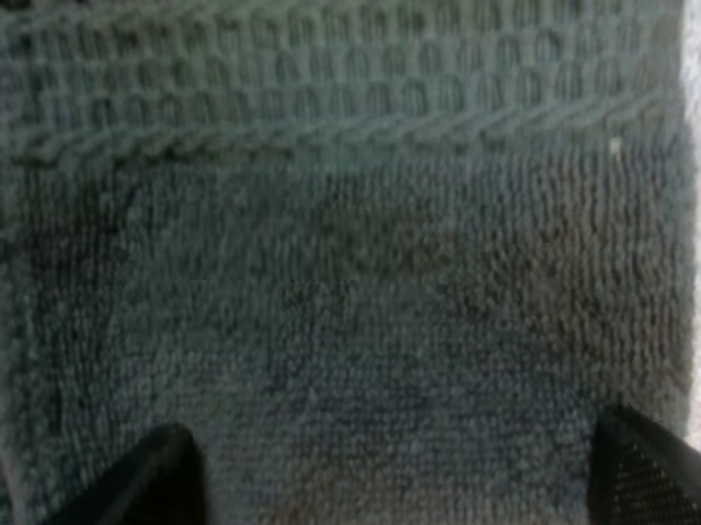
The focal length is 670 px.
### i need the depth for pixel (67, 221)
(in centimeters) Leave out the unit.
11.3

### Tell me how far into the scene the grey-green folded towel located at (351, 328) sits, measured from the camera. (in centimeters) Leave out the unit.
11.6

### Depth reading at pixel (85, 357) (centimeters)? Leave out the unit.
11.9

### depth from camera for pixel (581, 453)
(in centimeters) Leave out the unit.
12.2

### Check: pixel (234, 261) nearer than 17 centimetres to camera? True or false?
true

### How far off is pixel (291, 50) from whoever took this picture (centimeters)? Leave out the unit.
10.4

